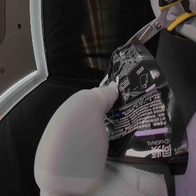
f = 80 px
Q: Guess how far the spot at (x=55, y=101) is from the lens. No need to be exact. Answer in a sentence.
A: The camera is separated from the spot at (x=55, y=101) by 99cm.
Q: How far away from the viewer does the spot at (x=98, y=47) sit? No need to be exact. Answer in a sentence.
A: The camera is separated from the spot at (x=98, y=47) by 107cm.
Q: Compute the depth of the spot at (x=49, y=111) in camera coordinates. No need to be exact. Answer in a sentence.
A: Along the camera's viewing axis, the spot at (x=49, y=111) is 84cm out.
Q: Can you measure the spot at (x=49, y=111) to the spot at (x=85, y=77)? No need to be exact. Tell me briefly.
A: Straight-line distance, the spot at (x=49, y=111) to the spot at (x=85, y=77): 75cm.
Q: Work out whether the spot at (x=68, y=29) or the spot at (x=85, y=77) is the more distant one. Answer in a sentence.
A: For the spot at (x=68, y=29) versus the spot at (x=85, y=77), the deeper object is the spot at (x=85, y=77).
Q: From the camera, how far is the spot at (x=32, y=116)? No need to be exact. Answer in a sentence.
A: The spot at (x=32, y=116) sits 76cm from the camera.
